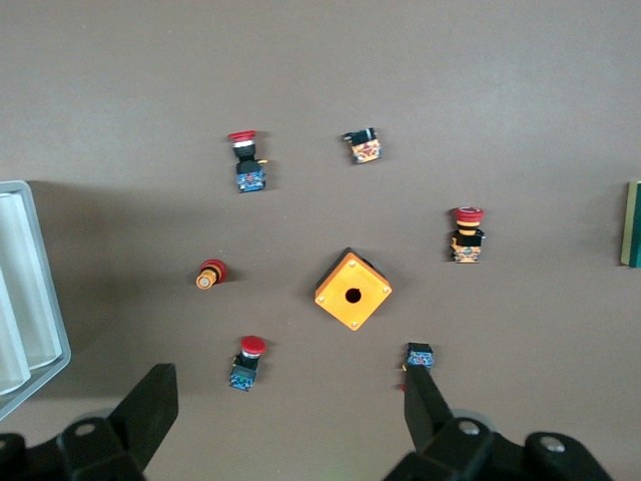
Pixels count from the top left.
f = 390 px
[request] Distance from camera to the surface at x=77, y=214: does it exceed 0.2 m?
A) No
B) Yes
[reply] B
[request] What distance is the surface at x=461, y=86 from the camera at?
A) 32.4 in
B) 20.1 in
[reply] B
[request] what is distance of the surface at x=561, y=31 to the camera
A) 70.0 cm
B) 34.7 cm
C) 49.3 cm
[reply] C
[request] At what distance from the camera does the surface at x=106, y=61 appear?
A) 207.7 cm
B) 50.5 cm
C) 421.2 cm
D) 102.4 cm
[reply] B
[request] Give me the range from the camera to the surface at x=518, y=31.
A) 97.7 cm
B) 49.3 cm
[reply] B
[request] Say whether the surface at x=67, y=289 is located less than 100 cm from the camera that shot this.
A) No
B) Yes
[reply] B
